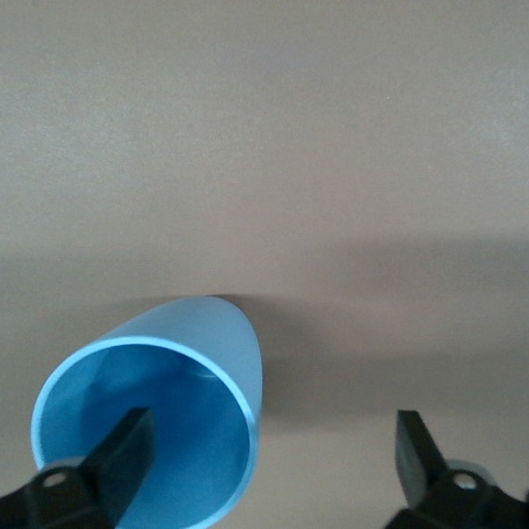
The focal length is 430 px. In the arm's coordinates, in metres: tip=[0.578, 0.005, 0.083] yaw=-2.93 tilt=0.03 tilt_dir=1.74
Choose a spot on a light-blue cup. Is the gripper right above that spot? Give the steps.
Light-blue cup: at (205, 446)
Going straight down, the gripper lands at: (287, 345)
Offset right in the image: about -0.037 m
Offset up in the image: about -0.031 m
Image right, in the arm's axes = (cos(yaw), sin(yaw)) = (cos(-2.93), sin(-2.93)) = (-0.978, -0.210)
Image up, in the arm's axes = (-sin(yaw), cos(yaw)) = (0.210, -0.978)
Move = offset right * image right + offset up * image up = -0.037 * (-0.978, -0.210) + (-0.031) * (0.210, -0.978) = (0.030, 0.038) m
New position = tip + move = (0.578, 0.005) + (0.030, 0.038) = (0.608, 0.043) m
Length of the move = sqrt(0.030^2 + 0.038^2) = 0.048 m
Lined up (within 0.02 m)? 0.048 >= 0.02, so no
